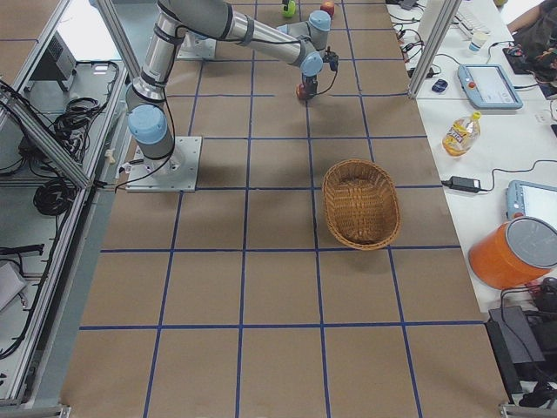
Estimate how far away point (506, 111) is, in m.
1.457
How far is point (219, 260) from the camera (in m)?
1.046
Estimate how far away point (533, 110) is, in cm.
146.9
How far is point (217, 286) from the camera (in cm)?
100.3
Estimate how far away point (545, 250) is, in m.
0.913
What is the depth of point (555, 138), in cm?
138.5
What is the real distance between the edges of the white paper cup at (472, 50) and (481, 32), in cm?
9.9
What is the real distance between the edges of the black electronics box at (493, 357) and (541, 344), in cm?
13.2
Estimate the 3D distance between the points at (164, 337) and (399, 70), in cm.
146.2
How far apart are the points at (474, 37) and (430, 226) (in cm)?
118.1
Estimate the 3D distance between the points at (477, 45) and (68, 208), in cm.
240.7
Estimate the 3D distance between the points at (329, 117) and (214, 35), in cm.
63.4
